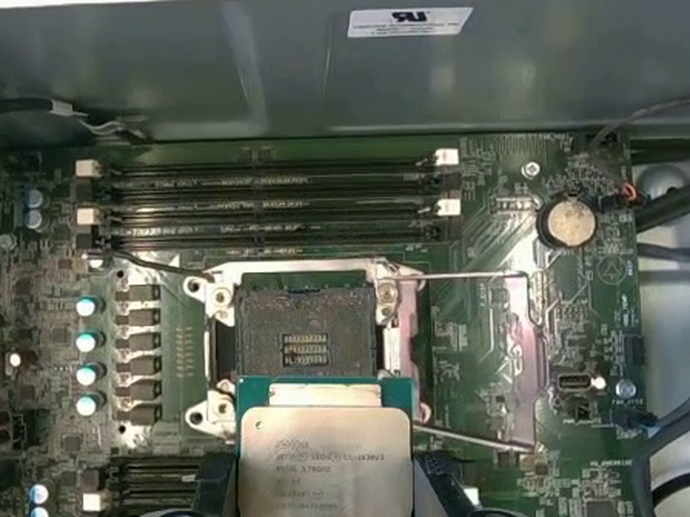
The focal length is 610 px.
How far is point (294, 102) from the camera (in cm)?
21.9
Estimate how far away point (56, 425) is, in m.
0.260
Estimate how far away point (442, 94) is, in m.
0.218
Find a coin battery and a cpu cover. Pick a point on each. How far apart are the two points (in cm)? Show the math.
Coin battery: at (564, 220), depth ≈ 25.6 cm
Cpu cover: at (405, 328), depth ≈ 25.0 cm
Offset across the image ≈ 8.1 cm
Depth offset = 25.6 - 25.0 = 0.6 cm
Distance = sqrt(offset across the image^2 + depth offset^2) = sqrt(8.1^2 + 0.6^2) = 8.1 cm
